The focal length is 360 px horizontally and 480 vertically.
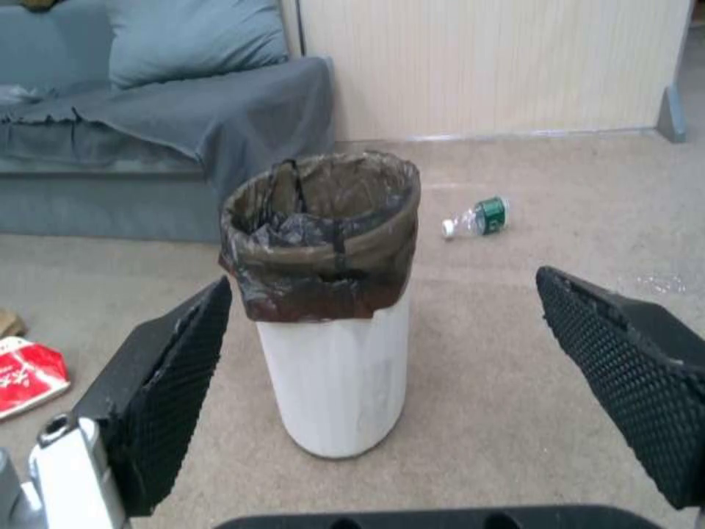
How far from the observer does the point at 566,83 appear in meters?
1.368

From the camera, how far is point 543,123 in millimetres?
1452

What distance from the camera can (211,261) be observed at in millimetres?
990

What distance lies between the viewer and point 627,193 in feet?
3.257

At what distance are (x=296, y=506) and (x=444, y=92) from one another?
4.557 feet

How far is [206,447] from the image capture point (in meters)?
0.536

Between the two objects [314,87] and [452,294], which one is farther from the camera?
[314,87]

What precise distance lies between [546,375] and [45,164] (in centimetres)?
142.8

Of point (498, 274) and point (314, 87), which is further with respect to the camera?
point (314, 87)

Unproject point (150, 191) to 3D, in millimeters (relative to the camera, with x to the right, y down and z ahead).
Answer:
(-599, -182, 1083)

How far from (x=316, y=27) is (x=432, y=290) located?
1.170 meters

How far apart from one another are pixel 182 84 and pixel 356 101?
28.42 inches

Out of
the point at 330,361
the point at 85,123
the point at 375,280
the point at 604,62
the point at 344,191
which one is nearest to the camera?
the point at 375,280

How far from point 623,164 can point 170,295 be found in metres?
1.372

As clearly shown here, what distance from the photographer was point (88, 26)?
1.690 meters

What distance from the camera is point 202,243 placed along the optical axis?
1.085m

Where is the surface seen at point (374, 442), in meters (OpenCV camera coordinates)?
(0.034, 0.176, 0.498)

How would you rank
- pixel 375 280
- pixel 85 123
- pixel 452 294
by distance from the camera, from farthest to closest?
1. pixel 85 123
2. pixel 452 294
3. pixel 375 280

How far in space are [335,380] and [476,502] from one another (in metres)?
0.207

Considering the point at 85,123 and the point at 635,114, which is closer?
the point at 85,123

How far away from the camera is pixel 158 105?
95.9 centimetres

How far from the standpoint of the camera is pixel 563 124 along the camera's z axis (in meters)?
1.431

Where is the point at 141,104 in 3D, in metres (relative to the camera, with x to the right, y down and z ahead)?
(-0.583, -0.351, 1.003)
